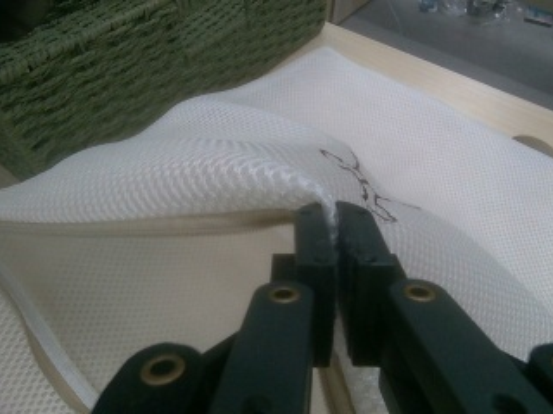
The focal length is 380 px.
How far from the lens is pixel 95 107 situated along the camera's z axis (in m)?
0.274

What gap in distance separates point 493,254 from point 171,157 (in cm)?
26.6

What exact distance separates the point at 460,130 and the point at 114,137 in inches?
12.76

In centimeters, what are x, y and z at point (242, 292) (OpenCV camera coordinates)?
(-2.3, 6.0, 26.4)

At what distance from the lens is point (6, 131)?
24.5 cm

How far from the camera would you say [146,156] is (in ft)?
0.464

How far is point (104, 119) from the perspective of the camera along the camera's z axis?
285 mm

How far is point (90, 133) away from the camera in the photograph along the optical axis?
281mm

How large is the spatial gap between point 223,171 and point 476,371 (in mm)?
90

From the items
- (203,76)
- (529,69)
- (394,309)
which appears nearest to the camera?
(394,309)

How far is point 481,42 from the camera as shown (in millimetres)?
1670

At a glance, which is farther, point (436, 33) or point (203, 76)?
point (436, 33)

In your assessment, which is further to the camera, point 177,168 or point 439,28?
point 439,28

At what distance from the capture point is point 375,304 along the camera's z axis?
77mm

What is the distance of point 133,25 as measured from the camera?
0.868 feet

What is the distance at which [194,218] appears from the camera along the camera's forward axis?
0.131 metres

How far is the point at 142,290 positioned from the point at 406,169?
0.802 ft

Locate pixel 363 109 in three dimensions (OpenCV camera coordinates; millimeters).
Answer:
(92, -102, 389)

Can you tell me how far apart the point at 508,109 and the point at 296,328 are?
449mm

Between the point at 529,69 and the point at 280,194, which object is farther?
the point at 529,69

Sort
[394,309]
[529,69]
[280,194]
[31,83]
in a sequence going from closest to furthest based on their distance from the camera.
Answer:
1. [394,309]
2. [280,194]
3. [31,83]
4. [529,69]

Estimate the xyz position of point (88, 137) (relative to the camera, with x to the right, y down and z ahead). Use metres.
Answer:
(-0.137, -0.051, 0.281)

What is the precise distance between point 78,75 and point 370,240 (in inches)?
9.58
